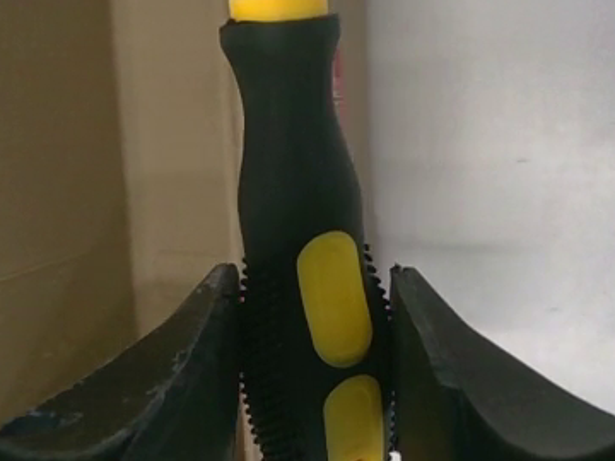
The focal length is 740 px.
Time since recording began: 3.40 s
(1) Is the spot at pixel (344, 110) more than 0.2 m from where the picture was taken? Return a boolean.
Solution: true
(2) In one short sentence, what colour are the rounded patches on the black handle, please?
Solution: The rounded patches are yellow.
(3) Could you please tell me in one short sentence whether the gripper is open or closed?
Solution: The gripper is closed around a handle.
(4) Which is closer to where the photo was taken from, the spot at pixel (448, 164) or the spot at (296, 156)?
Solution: the spot at (296, 156)
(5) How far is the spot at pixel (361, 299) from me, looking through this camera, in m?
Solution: roughly 0.130 m
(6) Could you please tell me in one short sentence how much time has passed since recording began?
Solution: 3.40 s have passed since recording began.
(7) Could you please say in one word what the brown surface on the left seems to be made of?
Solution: Cardboard
